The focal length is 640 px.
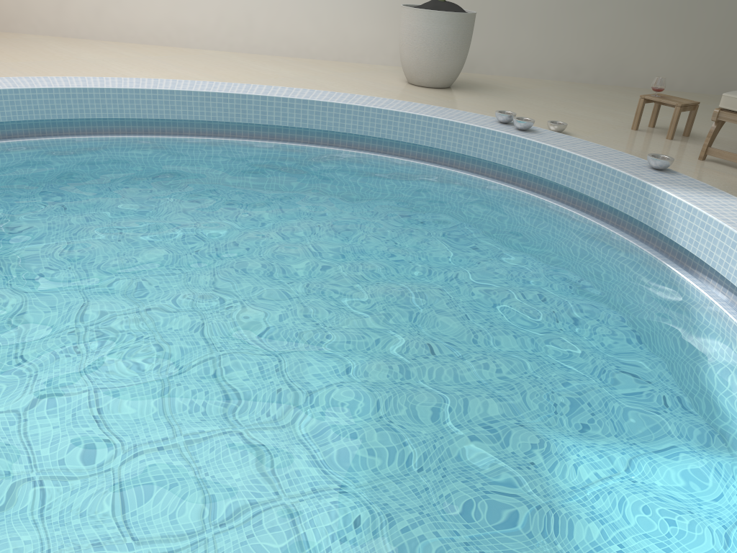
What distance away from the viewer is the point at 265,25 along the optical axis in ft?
21.2

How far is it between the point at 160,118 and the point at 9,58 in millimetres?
1838

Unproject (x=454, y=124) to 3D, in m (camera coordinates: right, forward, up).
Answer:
(0.57, 4.22, 1.00)

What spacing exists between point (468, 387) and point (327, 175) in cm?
223

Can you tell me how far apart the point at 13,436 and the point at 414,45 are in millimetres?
4644

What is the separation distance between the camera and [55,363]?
2052mm

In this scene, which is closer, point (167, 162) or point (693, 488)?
point (693, 488)

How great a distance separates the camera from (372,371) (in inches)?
85.1

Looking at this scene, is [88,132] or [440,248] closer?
[440,248]

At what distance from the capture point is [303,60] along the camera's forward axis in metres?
6.50

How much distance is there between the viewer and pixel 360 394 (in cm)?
204

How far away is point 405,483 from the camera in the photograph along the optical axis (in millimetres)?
1713

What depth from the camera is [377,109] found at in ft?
14.4

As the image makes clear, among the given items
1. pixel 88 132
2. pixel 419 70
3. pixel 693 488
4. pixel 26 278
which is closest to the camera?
pixel 693 488

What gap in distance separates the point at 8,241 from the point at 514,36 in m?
5.36

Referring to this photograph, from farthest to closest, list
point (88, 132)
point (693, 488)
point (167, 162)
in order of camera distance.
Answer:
point (88, 132) > point (167, 162) > point (693, 488)

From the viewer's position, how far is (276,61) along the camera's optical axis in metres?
6.27

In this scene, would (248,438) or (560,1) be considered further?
(560,1)

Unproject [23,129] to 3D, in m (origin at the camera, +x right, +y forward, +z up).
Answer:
(-2.26, 4.18, 0.96)

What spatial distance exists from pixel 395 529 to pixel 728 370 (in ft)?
4.99

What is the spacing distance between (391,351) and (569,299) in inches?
37.1

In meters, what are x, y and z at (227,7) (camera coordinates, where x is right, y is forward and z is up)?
(-1.41, 6.37, 2.68)

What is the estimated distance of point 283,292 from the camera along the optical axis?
2.61 meters
